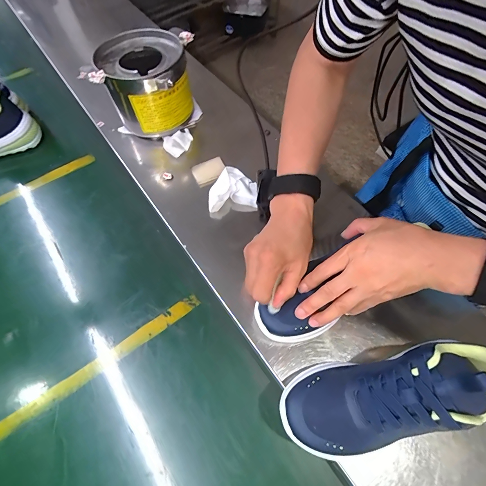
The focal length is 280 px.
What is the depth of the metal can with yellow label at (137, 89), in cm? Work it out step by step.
Opposite edges: (125, 31), (176, 131)
Real size ≈ 19.8 cm
Size in pixels = √((176 - 125)² + (131 - 31)²) = 112 px
Depth = focal length · real size / size in pixels = 280 · 19.8 / 112 = 49.5 cm
